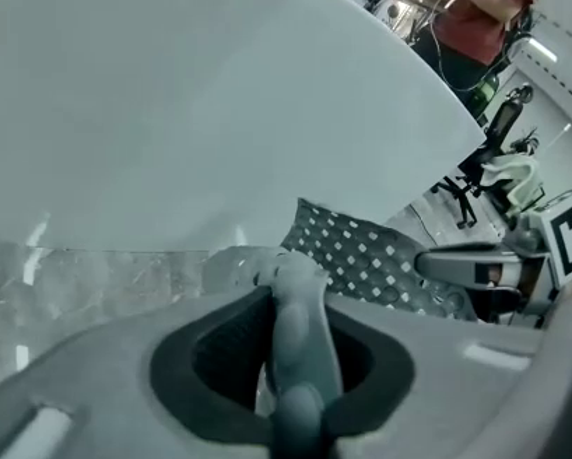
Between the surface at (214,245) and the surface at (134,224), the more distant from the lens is the surface at (214,245).
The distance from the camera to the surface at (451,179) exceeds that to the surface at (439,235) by 31.1 centimetres.
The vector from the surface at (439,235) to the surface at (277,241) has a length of 118.4 centimetres.
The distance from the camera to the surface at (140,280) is 40.5 centimetres.
